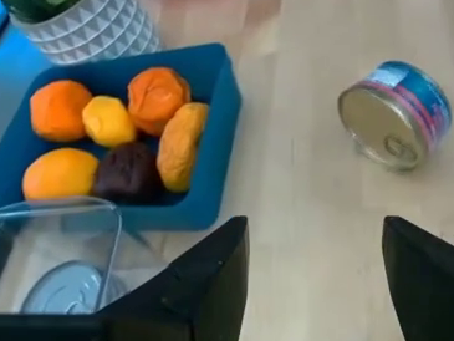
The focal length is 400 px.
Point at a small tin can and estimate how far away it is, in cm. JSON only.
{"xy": [396, 111], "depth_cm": 29.8}
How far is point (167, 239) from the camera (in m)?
0.380
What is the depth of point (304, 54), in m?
0.463
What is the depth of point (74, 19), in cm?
42.7
